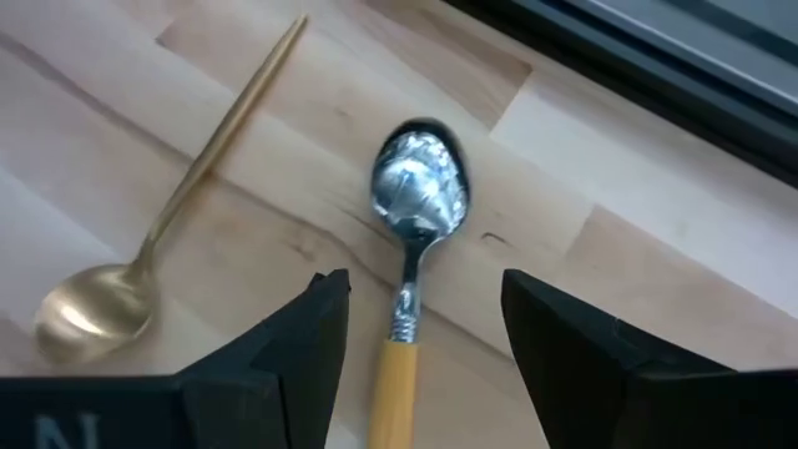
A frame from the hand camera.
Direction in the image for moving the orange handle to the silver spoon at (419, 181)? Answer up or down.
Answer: up
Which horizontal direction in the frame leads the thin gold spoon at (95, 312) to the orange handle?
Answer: right
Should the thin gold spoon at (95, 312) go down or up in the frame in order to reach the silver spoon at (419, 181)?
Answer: up
